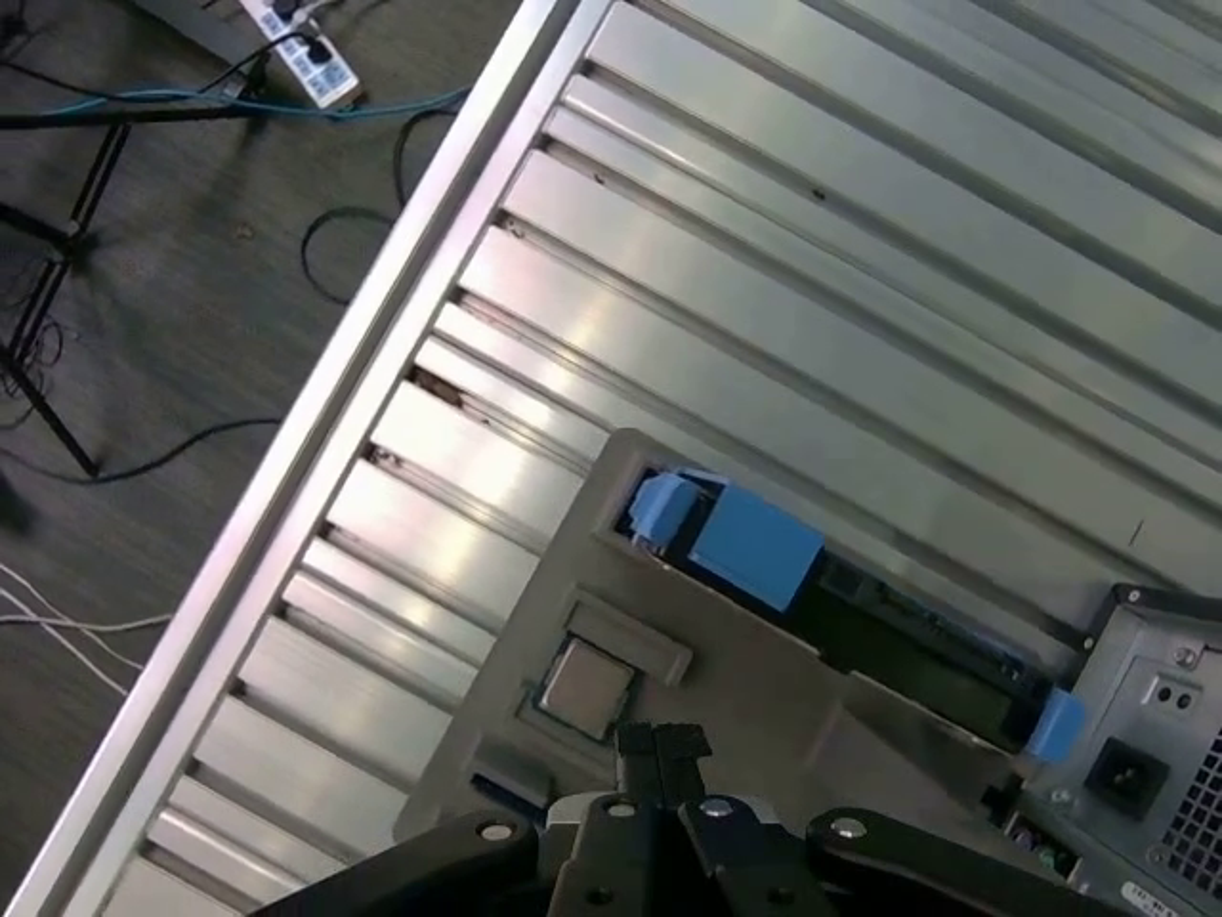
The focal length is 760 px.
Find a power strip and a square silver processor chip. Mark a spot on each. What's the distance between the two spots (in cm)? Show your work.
Power strip: at (333, 85), depth ≈ 117.8 cm
Square silver processor chip: at (587, 682), depth ≈ 31.8 cm
Offset across the image ≈ 80.8 cm
Depth offset = 117.8 − 31.8 = 86.0 cm
Distance = √(offset across the image² + depth offset²) = √(80.8² + 86.0²) = 118.0 cm
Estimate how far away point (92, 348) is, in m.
1.180
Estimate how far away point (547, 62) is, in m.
0.343
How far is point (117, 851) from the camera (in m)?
0.330
